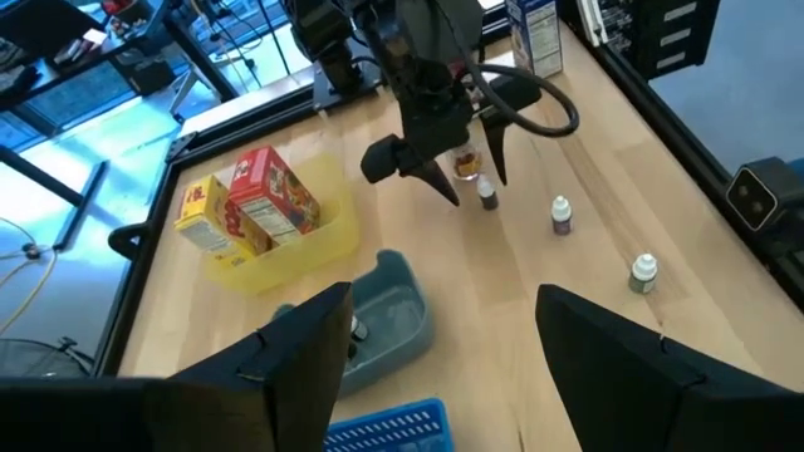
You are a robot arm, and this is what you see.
If I poke the yellow carton at (214, 224) on its right side, will it slide toward the centre of the photo? -> No
Does hugging the right side of the frame give less or more clearance from the red carton at (269, 193) than hugging the left side? -> More
